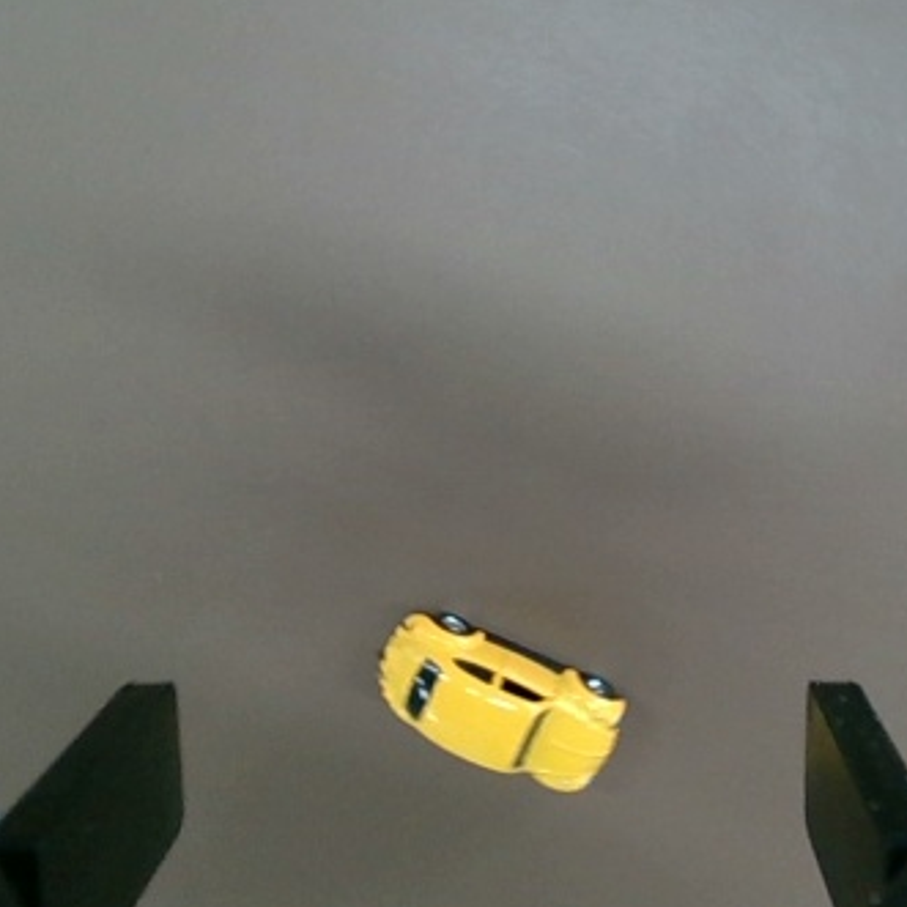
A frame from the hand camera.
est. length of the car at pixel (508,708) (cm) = 10.6
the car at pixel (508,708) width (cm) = 4.9
